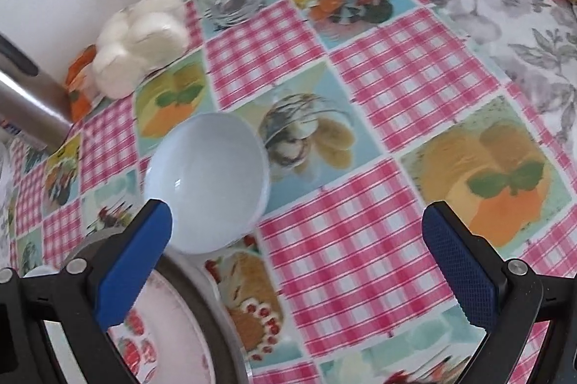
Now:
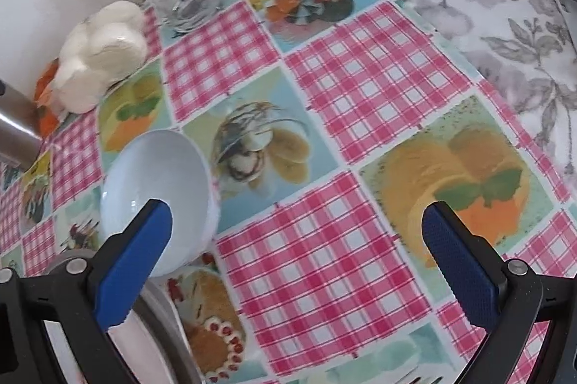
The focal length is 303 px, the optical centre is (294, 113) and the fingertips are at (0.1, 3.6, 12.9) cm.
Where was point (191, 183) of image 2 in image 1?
[242, 166]
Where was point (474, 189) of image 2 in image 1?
[502, 179]
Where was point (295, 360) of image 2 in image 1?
[332, 340]
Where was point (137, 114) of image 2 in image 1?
[179, 101]
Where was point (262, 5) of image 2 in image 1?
[305, 4]
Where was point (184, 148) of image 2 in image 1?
[238, 130]
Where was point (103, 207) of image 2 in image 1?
[143, 187]
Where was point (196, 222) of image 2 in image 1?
[246, 203]
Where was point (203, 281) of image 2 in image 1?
[243, 262]
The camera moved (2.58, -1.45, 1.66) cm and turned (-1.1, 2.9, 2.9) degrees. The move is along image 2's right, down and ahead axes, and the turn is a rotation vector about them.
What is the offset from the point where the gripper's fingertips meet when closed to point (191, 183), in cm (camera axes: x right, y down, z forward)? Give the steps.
Same point in image 1: (242, 166)
Lens distortion: too large to triangulate
Estimated depth ≈ 21.4 cm
Right of the camera ≈ -7.7 cm
Down from the camera ≈ 5.3 cm
Offset = (right, down, depth) − fingertips = (-7.7, 5.3, 21.4) − (0.1, 3.6, 12.9) = (-7.8, 1.7, 8.5) cm
Between the fingers? no
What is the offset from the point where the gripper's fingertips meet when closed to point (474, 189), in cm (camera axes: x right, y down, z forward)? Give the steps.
Same point in image 1: (502, 179)
Lens distortion: noticeable, but triangulation still works here
With the camera's turn undone = (502, 179) rotated by (1.1, -2.9, -2.9) degrees = (482, 161)
Parallax in y = 161 − 189 = -28 px
Pixels from centre = 161 − 113 = 48 px
Depth = (focal length × move down − pixels from centre × move ahead) ÷ parallax = (303 × (-1.45) − 48 × 1.66) ÷ (-28) = (-439.35 − 79.68) ÷ (-28) = -519.03 ÷ (-28) = 18.5 cm
Right of the camera ≈ 13.0 cm
Down from the camera ≈ 5.5 cm
Offset = (right, down, depth) − fingertips = (13.0, 5.5, 18.5) − (0.1, 3.6, 12.9) = (12.9, 1.9, 5.6) cm
Between the fingers? no
